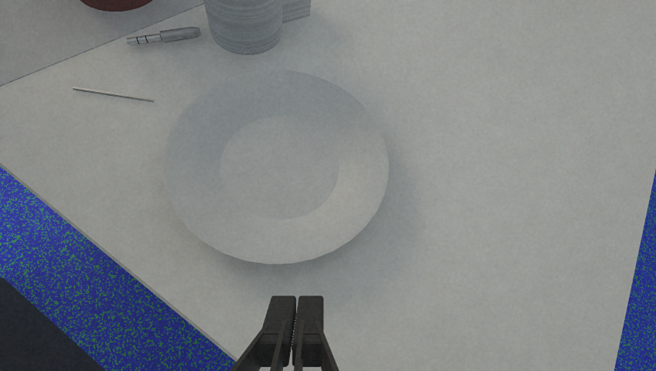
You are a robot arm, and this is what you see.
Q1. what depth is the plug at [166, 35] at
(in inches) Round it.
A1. about 12 inches

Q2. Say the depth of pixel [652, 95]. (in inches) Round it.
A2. about 14 inches

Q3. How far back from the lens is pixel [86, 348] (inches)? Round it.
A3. about 36 inches

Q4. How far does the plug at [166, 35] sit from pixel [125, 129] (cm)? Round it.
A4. about 10 centimetres

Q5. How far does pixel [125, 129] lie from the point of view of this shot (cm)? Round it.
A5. about 26 centimetres

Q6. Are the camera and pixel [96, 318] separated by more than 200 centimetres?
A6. no

